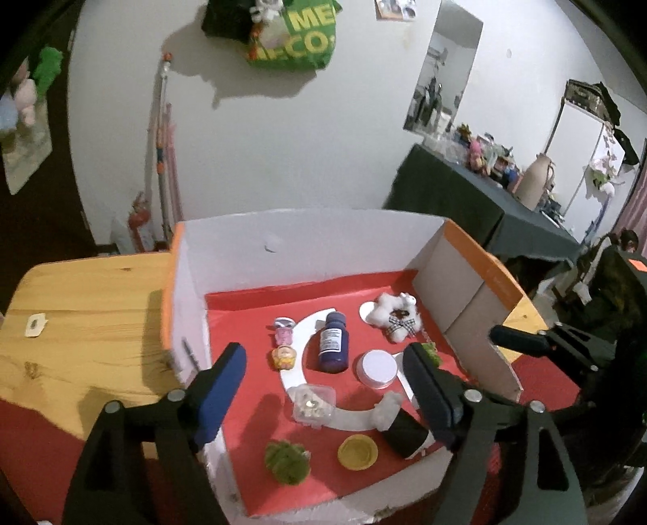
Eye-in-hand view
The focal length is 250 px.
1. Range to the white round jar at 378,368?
9 in
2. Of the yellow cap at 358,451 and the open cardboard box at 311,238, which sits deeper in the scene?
The open cardboard box
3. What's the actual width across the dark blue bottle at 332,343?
1 in
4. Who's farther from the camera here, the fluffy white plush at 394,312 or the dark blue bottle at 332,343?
The fluffy white plush
